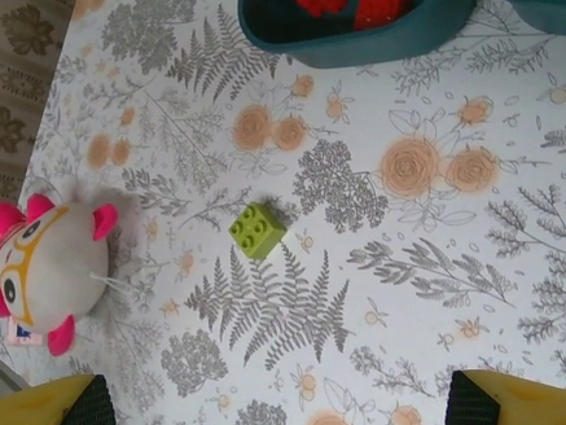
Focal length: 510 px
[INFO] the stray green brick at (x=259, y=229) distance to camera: 382 millimeters
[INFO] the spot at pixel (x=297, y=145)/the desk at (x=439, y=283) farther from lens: The spot at pixel (x=297, y=145)
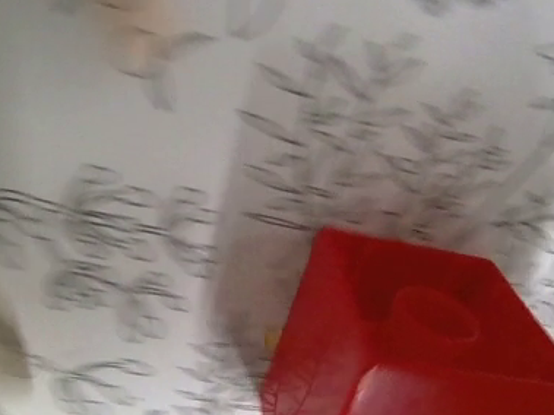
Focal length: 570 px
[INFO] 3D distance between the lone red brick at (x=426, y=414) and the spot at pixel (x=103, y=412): 63 millimeters
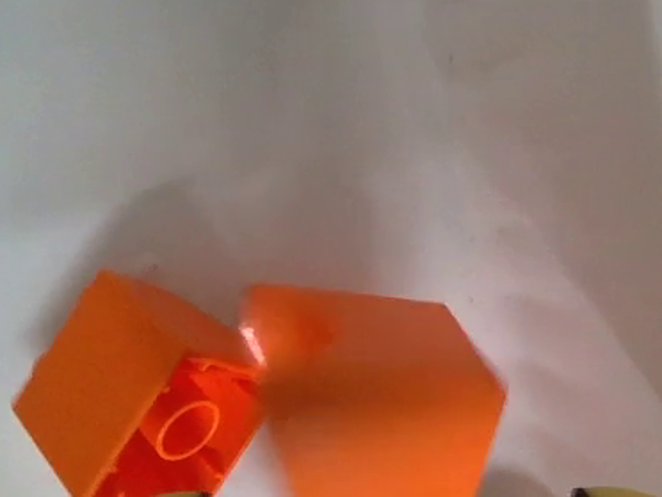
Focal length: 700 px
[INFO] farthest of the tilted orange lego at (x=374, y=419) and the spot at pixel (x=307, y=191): The spot at pixel (x=307, y=191)
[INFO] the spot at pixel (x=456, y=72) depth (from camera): 146 millimeters
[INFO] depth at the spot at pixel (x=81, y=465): 121 millimeters
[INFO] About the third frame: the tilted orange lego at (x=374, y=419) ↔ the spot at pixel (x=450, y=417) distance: 12 millimeters
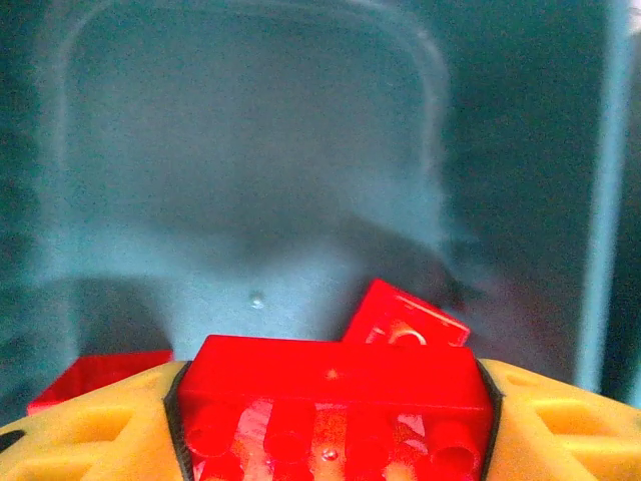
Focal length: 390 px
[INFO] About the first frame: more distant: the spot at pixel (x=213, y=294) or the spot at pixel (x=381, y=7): The spot at pixel (x=213, y=294)
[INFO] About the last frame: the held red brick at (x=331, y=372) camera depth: 72 millimeters
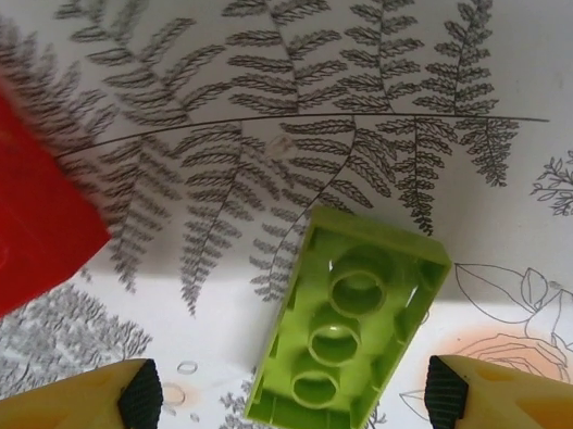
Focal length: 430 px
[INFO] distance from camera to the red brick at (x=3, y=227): 87 millimeters
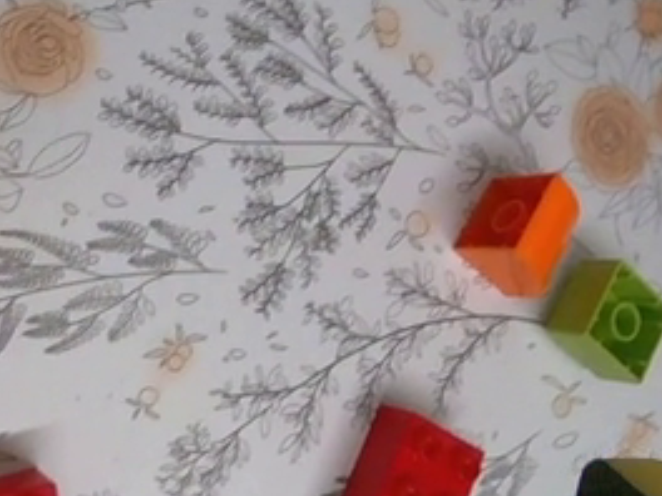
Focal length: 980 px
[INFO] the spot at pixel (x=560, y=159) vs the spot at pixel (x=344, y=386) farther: The spot at pixel (x=560, y=159)
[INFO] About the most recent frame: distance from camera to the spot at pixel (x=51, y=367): 270 millimeters
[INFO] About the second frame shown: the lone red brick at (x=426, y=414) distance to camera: 70 millimeters
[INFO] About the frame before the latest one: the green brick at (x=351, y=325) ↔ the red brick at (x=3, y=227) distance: 79 millimeters
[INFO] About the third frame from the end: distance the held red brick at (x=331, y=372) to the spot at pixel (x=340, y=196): 82 millimeters
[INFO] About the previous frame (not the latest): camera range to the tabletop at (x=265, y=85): 92 millimeters
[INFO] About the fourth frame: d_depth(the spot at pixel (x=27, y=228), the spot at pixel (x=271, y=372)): 46 millimeters
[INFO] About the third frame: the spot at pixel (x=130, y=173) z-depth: 143 millimeters
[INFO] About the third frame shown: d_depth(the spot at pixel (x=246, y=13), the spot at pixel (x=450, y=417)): 37 millimeters
